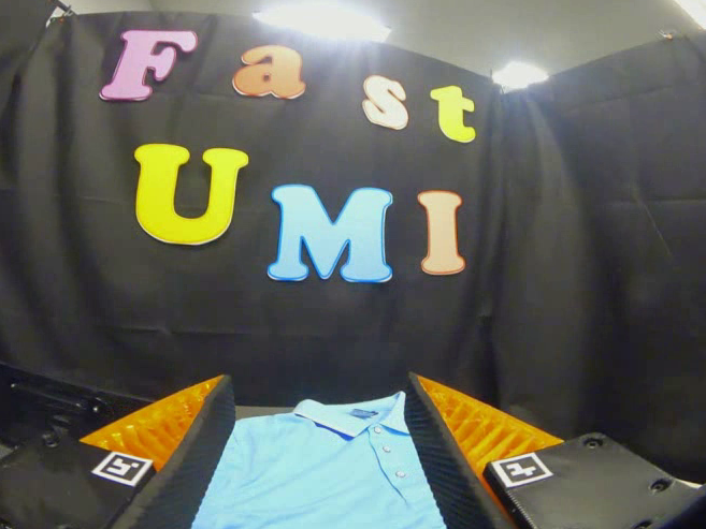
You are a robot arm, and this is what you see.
Prompt: From the camera, how far is the spot at (486,244)?
Response: Around 110.8 cm.

Prompt: From the camera, how far is the spot at (326,64)?
Response: Around 99.1 cm.

Prompt: From the camera, how far is the folded light-blue polo shirt at pixel (320,488)?
Response: Around 25.2 cm.

Prompt: From the camera, how far is the spot at (407,260)?
Response: Around 104.1 cm.

